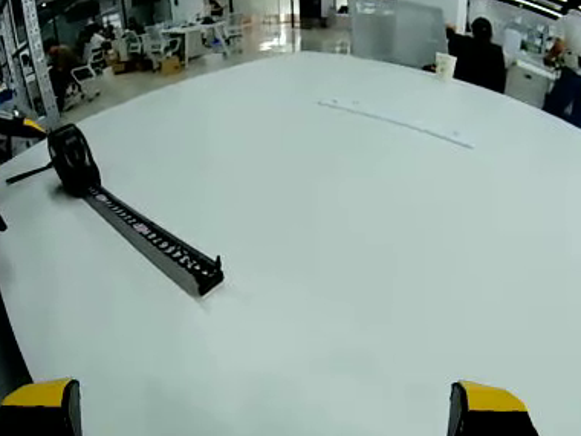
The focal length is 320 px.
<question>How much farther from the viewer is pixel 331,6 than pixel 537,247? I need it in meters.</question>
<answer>Looks like 4.681 m.</answer>
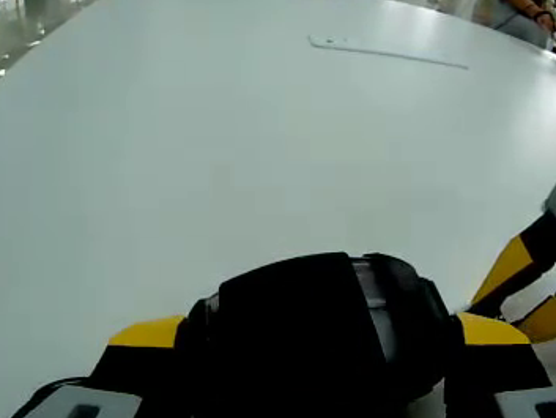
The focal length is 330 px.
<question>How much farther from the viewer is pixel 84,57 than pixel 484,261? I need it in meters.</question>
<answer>Looks like 0.169 m.</answer>
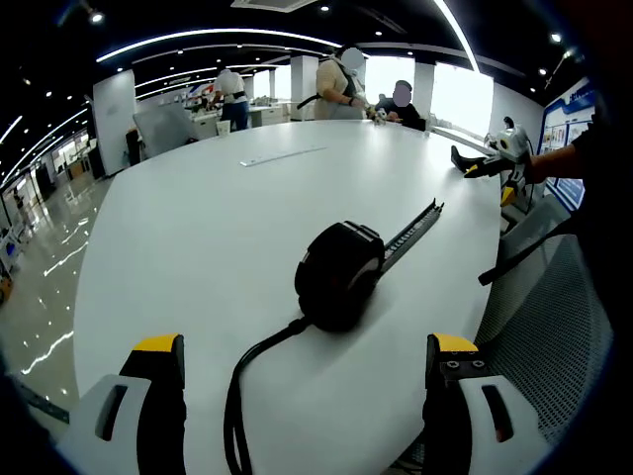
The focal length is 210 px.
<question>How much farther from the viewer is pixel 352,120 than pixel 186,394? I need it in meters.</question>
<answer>Looks like 1.348 m.</answer>
